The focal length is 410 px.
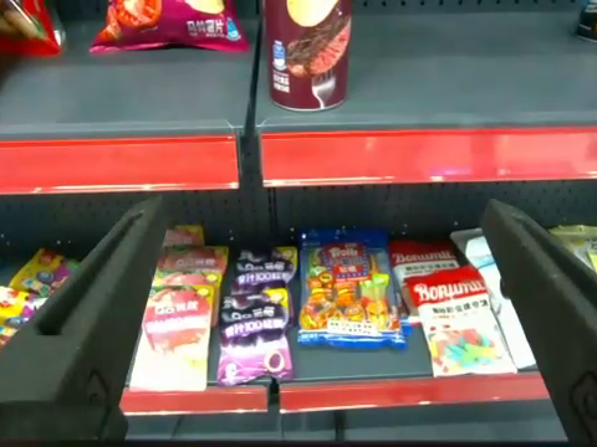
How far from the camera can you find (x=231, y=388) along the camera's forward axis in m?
0.567

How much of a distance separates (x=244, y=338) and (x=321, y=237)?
23.3cm

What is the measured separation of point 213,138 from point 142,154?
0.055 metres

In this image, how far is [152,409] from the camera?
57.3 centimetres

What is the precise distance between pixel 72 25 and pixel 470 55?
0.471m

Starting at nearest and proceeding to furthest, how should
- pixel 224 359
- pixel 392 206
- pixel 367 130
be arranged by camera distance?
1. pixel 367 130
2. pixel 224 359
3. pixel 392 206

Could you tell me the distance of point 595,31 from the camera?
435 mm

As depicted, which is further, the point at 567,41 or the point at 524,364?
the point at 524,364

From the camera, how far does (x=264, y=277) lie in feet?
2.280

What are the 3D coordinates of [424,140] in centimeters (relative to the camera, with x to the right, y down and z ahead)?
(9.5, -6.1, 29.8)

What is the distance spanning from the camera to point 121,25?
0.413 meters

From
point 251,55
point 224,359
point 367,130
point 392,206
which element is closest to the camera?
point 367,130

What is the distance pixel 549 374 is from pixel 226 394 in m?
0.539

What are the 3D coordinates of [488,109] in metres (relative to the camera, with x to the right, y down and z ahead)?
(0.149, -0.089, 0.313)

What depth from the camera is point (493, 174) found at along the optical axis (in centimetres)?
30.8

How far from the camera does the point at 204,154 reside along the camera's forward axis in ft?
0.972

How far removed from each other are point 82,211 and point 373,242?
530 millimetres

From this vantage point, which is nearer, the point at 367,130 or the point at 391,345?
the point at 367,130

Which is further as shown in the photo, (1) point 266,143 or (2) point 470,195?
(2) point 470,195

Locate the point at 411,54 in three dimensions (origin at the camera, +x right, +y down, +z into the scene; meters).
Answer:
(0.116, -0.174, 0.412)

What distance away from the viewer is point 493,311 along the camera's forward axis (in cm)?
62.7

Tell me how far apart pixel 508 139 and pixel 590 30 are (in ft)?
0.859

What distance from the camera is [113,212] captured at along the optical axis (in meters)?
0.723
